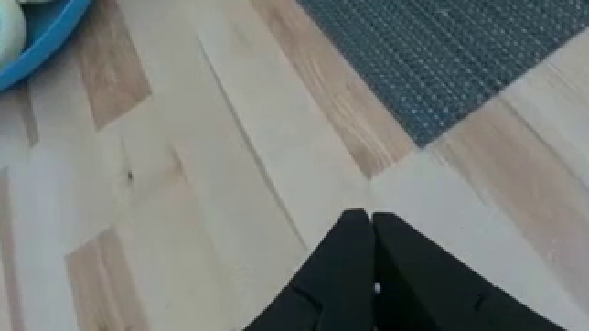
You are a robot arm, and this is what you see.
pixel (x=103, y=185) depth value: 378 millimeters
farther one between pixel (x=24, y=123) and pixel (x=288, y=247): pixel (x=24, y=123)
pixel (x=498, y=52) camera depth: 304 millimeters
pixel (x=505, y=35) depth value: 306 millimeters
depth reading for pixel (x=410, y=198): 289 millimeters
pixel (x=450, y=160) distance to camera: 289 millimeters
